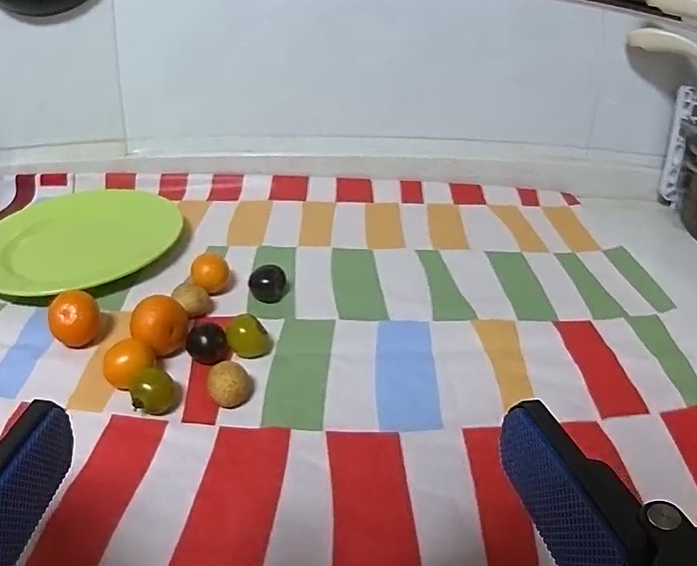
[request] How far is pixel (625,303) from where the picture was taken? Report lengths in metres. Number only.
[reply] 0.410
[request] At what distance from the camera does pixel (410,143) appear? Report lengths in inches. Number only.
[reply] 23.5
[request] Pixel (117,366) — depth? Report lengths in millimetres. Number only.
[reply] 295
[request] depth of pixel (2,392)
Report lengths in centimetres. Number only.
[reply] 28.6
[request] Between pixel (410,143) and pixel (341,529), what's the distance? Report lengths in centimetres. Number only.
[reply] 46.6
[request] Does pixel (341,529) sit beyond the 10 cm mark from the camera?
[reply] Yes
